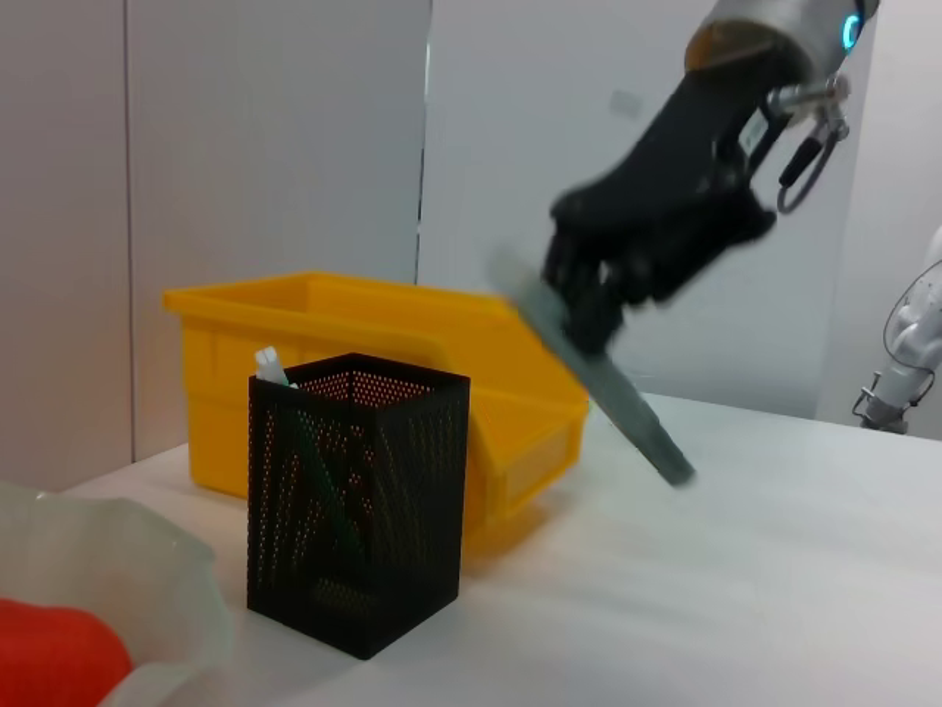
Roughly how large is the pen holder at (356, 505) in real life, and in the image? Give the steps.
Physical size ≈ 13.9 cm
Opposite edges: (347, 652), (361, 353)
Apparent size = √((361 − 347)² + (652 − 353)²) = 299 px
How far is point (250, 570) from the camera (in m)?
0.405
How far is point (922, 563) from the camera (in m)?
0.505
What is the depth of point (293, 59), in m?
0.672
